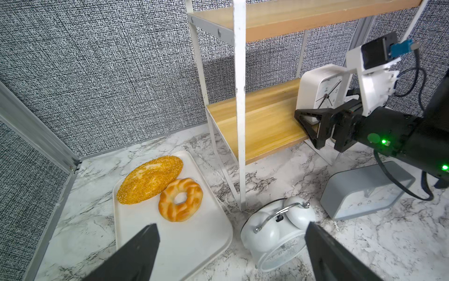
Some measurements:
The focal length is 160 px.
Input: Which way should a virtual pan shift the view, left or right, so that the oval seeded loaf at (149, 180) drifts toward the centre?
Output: Left
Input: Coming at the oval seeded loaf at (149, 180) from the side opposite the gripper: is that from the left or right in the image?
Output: Left
